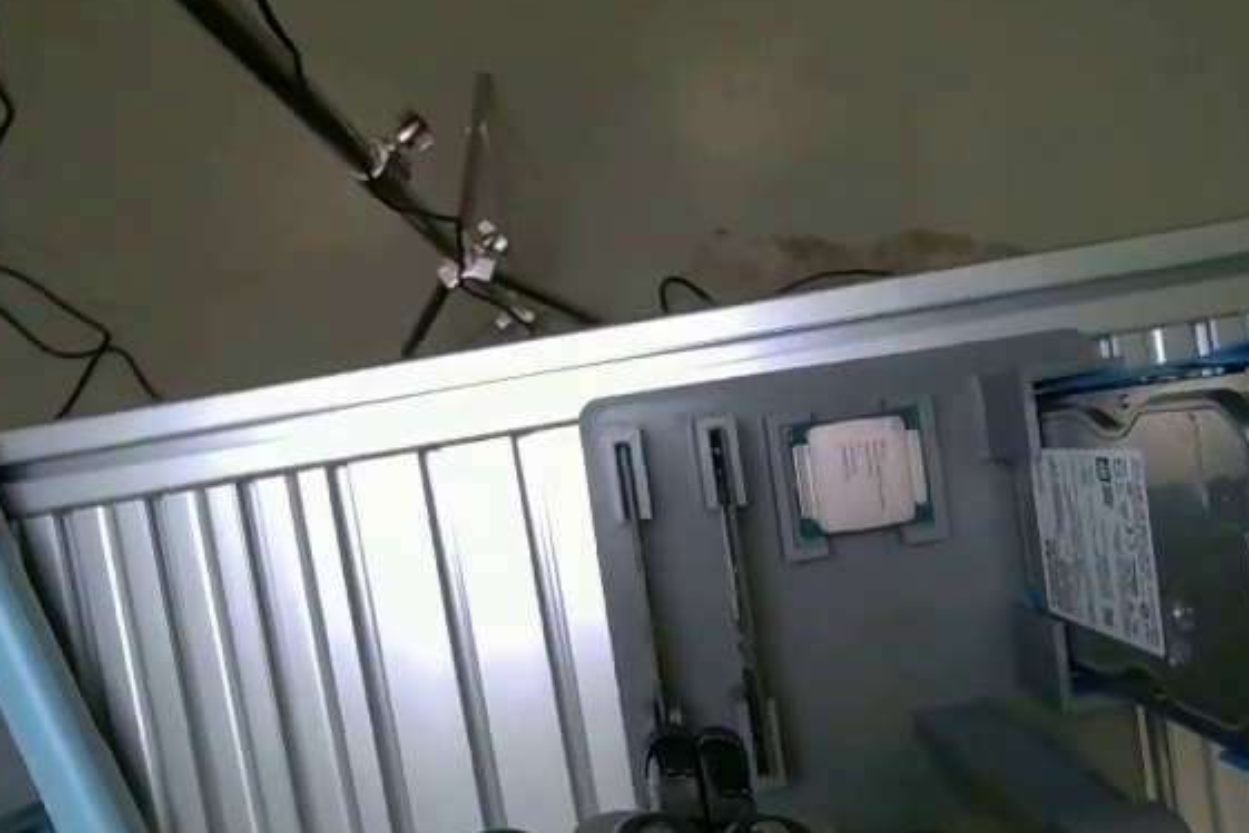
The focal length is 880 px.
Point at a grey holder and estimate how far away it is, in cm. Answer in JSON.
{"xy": [882, 671], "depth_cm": 35.0}
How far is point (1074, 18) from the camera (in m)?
1.217
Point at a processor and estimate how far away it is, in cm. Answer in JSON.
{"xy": [860, 482], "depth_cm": 33.5}
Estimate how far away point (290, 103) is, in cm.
40.8
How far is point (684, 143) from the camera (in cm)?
123.2
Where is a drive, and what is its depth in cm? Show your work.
Pixel: (1149, 553)
Opposite edges: (1154, 381), (1188, 720)
Span in the image = √((1188 - 1154)² + (720 - 381)²) = 341 px
Real span ≈ 9.7 cm
Depth = focal length × real span / span in the image = 880 × 9.7 / 341 = 25.0 cm
